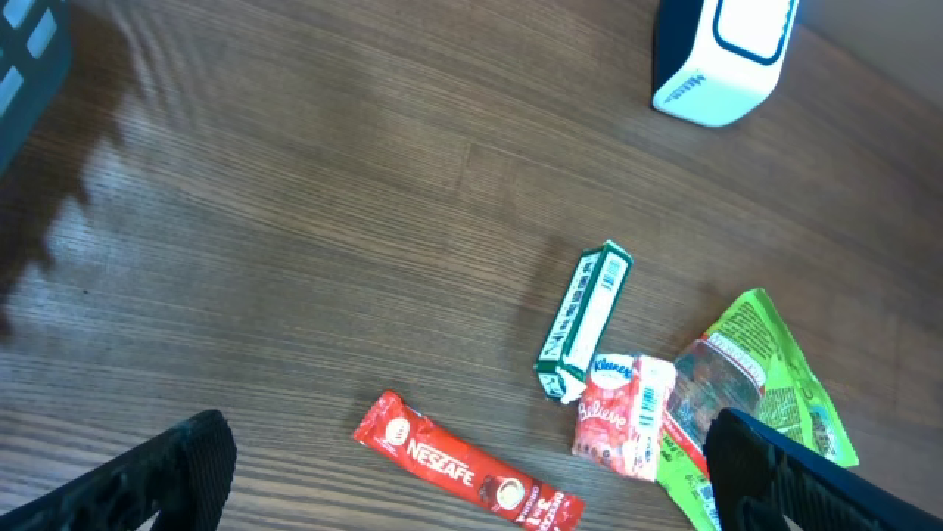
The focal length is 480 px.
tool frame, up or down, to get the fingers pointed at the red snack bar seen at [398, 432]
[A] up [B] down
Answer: B
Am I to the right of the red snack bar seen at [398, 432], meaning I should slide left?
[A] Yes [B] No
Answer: A
